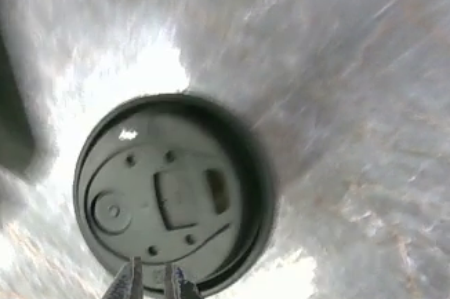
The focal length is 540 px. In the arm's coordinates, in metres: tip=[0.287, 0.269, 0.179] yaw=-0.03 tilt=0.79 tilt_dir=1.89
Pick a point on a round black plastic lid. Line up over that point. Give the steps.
Round black plastic lid: pixel (173, 183)
Where the gripper would land: (210, 233)
Offset right in the picture ≈ -0.015 m
Offset up in the picture ≈ 0.020 m
Picture right, in the arm's axes = (cos(yaw), sin(yaw)) = (cos(-0.03), sin(-0.03)) = (1.000, -0.030)
Picture up, in the arm's axes = (-sin(yaw), cos(yaw)) = (0.030, 1.000)
Move = offset right * picture right + offset up * picture up = -0.015 * (1.000, -0.030) + 0.020 * (0.030, 1.000) = (-0.014, 0.020) m
New position = tip + move = (0.287, 0.269) + (-0.014, 0.020) = (0.273, 0.289) m
Length of the move = sqrt((-0.014)^2 + 0.020^2) = 0.024 m
Already lined up (within 0.02 m)? 0.024 >= 0.02, so no
